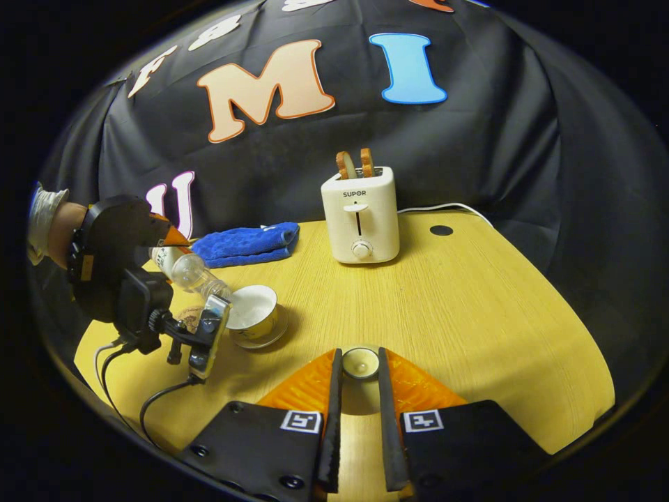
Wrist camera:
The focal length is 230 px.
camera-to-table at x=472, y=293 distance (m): 0.272
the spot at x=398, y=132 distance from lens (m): 0.464
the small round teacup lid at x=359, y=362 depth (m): 0.128
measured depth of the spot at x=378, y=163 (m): 0.520
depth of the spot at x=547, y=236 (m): 0.435
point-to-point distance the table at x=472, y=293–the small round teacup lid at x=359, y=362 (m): 0.233
